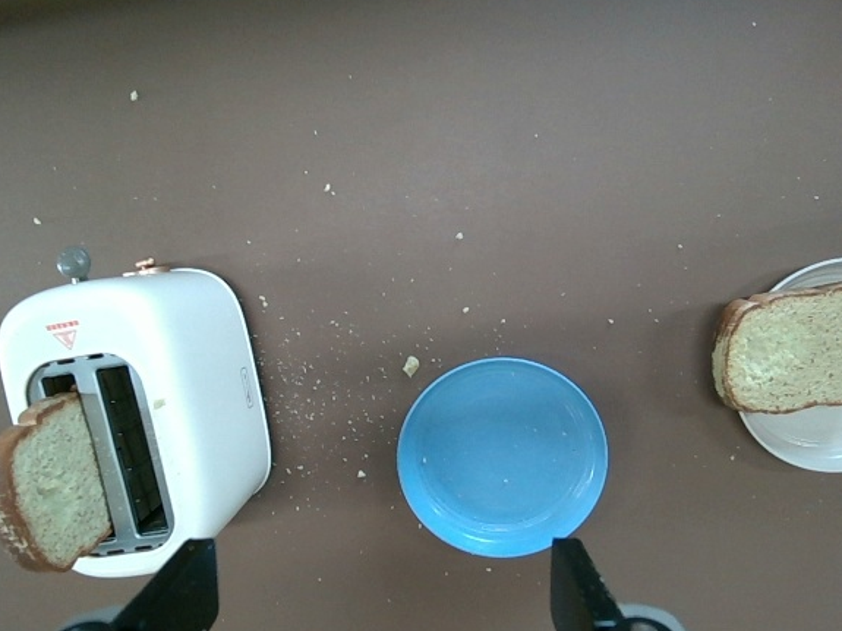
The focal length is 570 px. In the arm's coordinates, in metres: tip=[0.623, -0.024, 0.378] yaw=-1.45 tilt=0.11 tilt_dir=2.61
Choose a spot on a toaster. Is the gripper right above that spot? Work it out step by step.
Toaster: at (132, 417)
Going straight down, the gripper lands at: (438, 331)
Offset right in the picture ~ -0.221 m
Offset up in the picture ~ -0.038 m
Picture right, in the arm's axes = (cos(yaw), sin(yaw)) = (cos(-1.45), sin(-1.45)) = (0.121, -0.993)
Picture up, in the arm's axes = (-sin(yaw), cos(yaw)) = (0.993, 0.121)
Move = offset right * picture right + offset up * picture up = -0.221 * (0.121, -0.993) + (-0.038) * (0.993, 0.121) = (-0.064, 0.215) m
New position = tip + move = (0.623, -0.024) + (-0.064, 0.215) = (0.559, 0.191) m
Distance to move = sqrt((-0.064)**2 + 0.215**2) = 0.224 m
Lined up (within 0.02 m)? 0.224 >= 0.02, so no
